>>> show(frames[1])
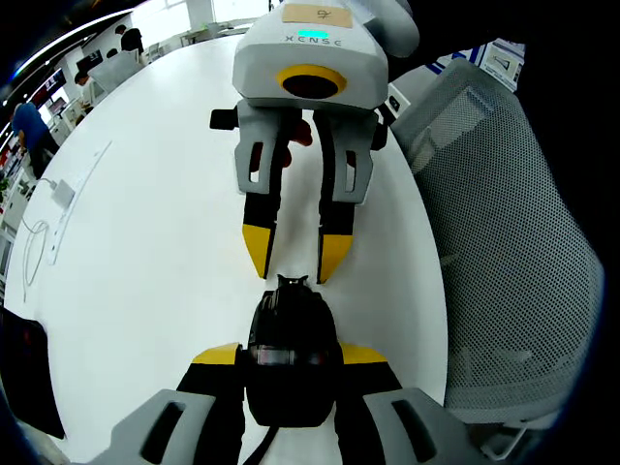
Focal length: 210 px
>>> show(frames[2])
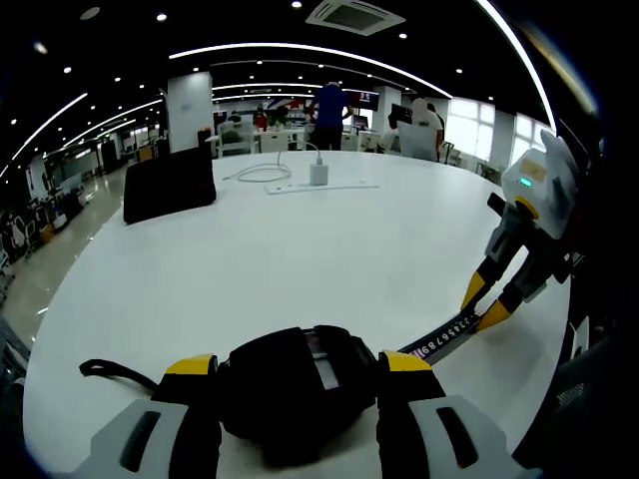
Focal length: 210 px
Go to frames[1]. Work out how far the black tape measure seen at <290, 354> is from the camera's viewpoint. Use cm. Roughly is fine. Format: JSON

{"answer_cm": 8}

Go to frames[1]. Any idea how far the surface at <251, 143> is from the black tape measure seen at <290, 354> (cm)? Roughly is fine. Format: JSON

{"answer_cm": 12}

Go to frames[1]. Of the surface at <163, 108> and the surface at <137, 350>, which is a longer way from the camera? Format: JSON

{"answer": "surface at <163, 108>"}

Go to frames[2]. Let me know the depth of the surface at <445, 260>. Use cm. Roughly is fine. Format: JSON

{"answer_cm": 27}

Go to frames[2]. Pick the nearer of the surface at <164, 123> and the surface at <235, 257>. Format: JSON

{"answer": "surface at <235, 257>"}

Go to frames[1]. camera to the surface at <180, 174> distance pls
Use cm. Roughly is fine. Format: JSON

{"answer_cm": 22}

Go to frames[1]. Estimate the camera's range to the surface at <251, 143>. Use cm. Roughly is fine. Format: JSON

{"answer_cm": 12}

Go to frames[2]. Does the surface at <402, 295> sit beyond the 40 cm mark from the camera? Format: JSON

{"answer": false}

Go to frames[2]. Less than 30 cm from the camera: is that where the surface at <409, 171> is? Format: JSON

{"answer": false}

